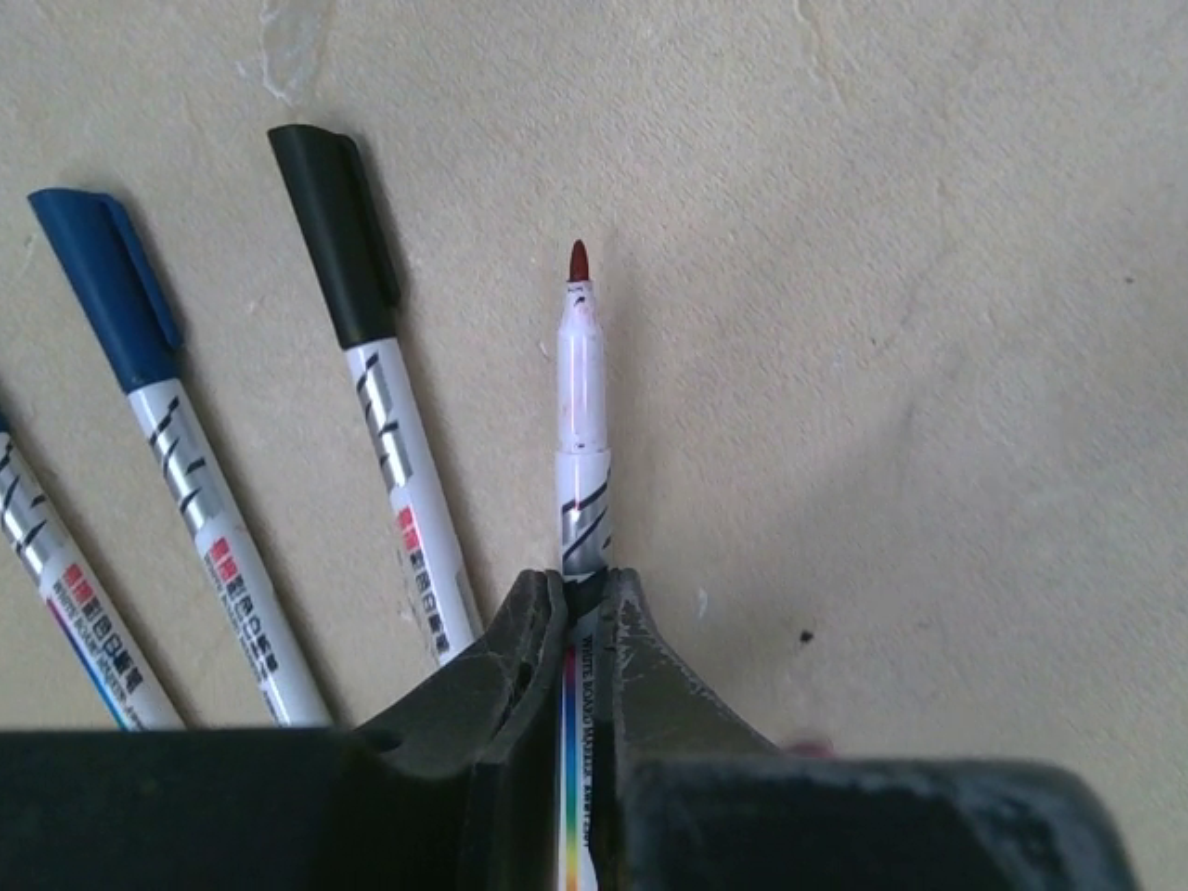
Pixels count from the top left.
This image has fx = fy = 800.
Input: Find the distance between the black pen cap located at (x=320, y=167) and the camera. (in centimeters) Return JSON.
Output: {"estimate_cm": 14.4}
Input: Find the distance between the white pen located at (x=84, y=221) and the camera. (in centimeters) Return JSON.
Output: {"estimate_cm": 15.3}
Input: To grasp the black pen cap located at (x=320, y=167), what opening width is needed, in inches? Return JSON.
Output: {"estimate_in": 0.6}
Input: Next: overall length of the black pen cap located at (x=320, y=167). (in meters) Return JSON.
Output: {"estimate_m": 0.040}
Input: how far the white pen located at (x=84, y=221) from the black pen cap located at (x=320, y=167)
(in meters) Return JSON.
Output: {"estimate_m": 0.051}
